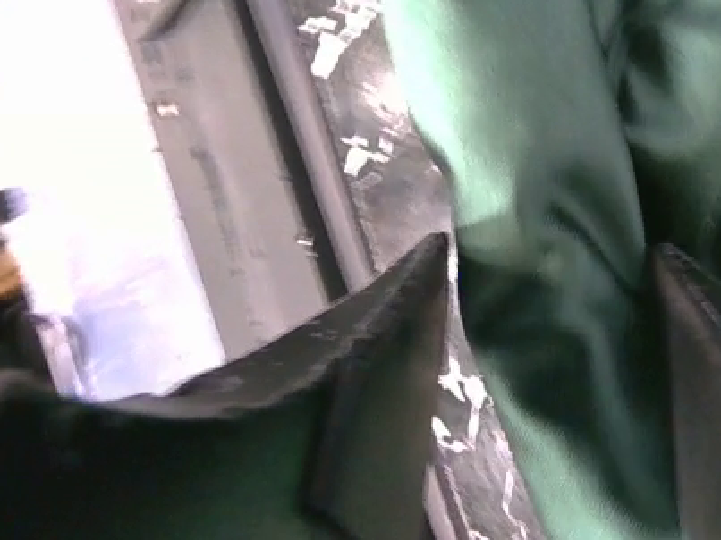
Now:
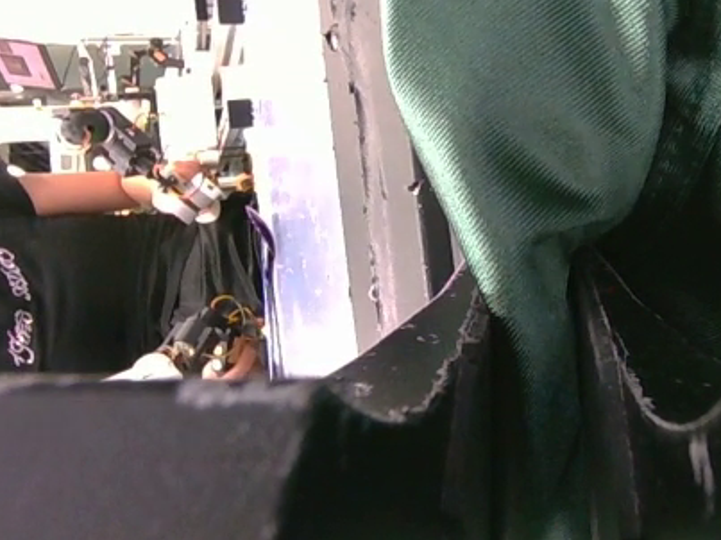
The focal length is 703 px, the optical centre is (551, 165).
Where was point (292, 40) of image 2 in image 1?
[87, 113]
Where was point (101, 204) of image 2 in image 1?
out of view
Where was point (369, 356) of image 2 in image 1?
on the gripper
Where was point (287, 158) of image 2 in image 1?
[92, 241]
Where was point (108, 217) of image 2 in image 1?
out of view
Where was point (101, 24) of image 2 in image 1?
out of view
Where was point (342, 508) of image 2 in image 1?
on the gripper
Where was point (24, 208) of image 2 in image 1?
out of view
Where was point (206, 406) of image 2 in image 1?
on the gripper
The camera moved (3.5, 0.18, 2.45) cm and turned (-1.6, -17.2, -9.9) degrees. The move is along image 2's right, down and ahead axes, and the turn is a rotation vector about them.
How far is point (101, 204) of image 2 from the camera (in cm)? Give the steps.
Match in image 1: out of view, so can't triangulate
Depth ≈ 98.2 cm
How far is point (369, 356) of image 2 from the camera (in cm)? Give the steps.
Match in image 1: it moves with the camera, so can't triangulate
Depth ≈ 8.6 cm
